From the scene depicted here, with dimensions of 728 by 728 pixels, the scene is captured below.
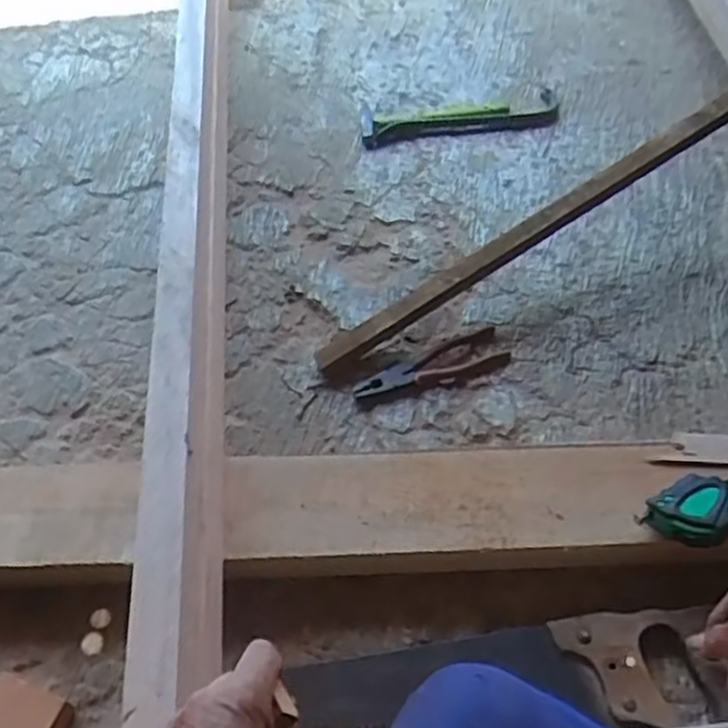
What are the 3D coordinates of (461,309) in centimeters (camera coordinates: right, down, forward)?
(12.8, -7.1, 100.7)

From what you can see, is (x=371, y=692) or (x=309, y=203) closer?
(x=371, y=692)

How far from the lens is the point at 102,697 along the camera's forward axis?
772 mm

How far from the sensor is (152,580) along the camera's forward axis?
2.129 feet

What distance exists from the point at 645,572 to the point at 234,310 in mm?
602

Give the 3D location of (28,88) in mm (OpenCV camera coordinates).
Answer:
(-607, -498, 1381)

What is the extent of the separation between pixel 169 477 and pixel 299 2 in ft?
3.611

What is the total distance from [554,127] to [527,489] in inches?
26.36

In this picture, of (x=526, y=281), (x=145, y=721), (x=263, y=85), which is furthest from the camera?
(x=263, y=85)

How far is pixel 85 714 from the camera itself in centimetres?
76.3

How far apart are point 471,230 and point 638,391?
0.338m

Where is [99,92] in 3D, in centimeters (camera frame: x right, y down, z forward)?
(-46.8, -47.9, 135.0)

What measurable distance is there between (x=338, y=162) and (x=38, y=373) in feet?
1.762

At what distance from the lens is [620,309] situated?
38.37 inches

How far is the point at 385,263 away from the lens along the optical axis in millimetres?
1065

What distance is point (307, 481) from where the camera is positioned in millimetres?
809

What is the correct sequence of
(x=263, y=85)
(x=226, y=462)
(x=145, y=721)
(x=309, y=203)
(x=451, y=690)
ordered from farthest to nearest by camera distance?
1. (x=263, y=85)
2. (x=309, y=203)
3. (x=226, y=462)
4. (x=145, y=721)
5. (x=451, y=690)

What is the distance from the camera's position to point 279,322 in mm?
1021

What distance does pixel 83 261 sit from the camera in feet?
3.679

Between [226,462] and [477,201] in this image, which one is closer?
[226,462]

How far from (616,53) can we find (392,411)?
2.614ft

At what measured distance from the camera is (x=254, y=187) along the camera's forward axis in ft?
3.828

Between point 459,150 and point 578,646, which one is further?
point 459,150
